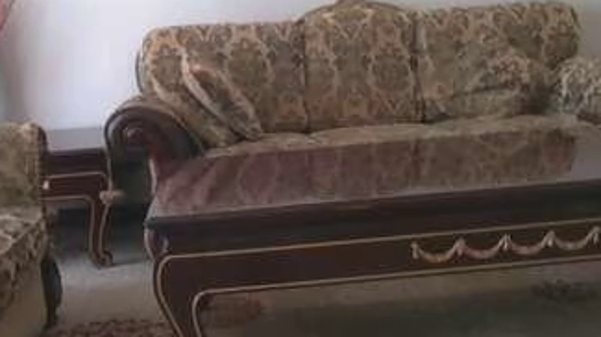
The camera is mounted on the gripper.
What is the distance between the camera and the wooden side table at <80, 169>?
About 114.7 inches from the camera.
